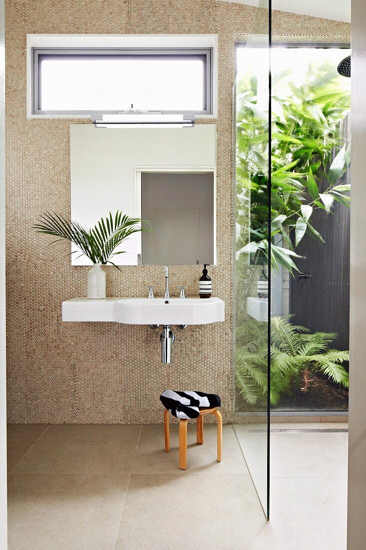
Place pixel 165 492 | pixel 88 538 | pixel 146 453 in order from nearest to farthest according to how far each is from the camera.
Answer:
pixel 88 538, pixel 165 492, pixel 146 453

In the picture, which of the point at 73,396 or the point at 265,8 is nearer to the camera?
the point at 265,8

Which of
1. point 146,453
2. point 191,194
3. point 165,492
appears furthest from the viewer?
point 191,194

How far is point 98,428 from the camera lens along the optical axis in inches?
114

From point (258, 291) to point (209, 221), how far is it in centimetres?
101

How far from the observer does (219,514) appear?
1.86 m

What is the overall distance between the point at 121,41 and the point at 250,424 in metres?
2.64

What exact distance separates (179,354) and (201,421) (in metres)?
0.56

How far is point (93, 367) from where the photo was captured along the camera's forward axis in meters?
2.96

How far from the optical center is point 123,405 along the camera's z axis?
2963mm

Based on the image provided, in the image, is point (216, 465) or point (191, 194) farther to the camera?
point (191, 194)

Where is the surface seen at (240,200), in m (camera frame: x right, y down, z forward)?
(0.35, -0.46, 2.60)

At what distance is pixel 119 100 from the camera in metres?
3.06

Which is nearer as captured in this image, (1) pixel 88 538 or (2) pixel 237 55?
(1) pixel 88 538

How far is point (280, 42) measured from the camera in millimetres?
2945

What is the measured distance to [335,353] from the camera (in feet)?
10.1

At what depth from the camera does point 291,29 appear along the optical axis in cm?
291

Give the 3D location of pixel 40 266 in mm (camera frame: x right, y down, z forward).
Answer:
(-996, -61, 2947)

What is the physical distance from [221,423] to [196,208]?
142cm

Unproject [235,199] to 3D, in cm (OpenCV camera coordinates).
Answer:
(35, -51, 283)

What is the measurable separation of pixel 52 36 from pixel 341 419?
3.39 metres

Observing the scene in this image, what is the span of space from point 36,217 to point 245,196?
4.86ft

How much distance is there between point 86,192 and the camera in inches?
115
